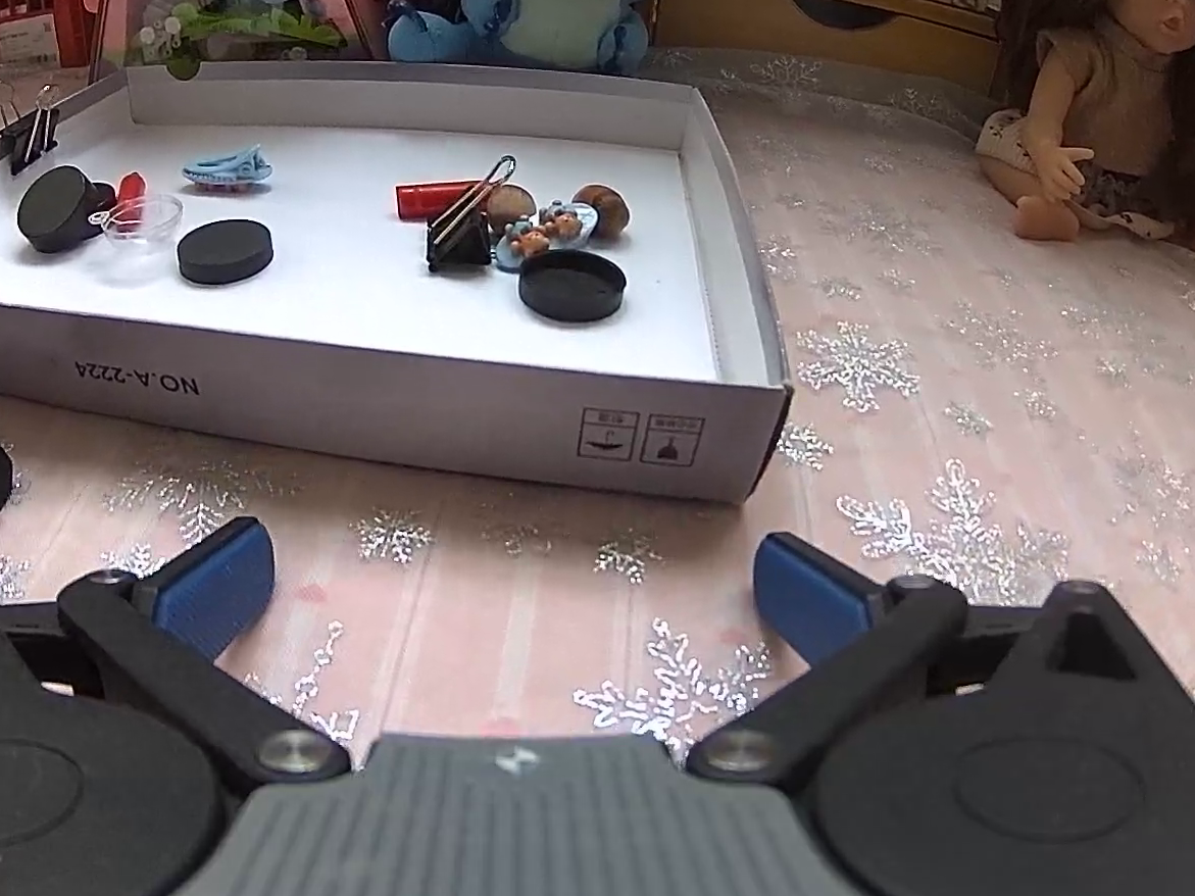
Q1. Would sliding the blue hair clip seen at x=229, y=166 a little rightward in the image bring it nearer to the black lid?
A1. Yes.

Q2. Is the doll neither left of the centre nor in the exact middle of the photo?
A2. Yes.

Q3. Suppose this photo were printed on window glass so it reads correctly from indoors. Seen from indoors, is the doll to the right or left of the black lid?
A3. Right.

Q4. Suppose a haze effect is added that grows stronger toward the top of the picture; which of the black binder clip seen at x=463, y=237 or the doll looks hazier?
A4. The doll.

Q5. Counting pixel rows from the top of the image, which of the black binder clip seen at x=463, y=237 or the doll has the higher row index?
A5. The black binder clip.

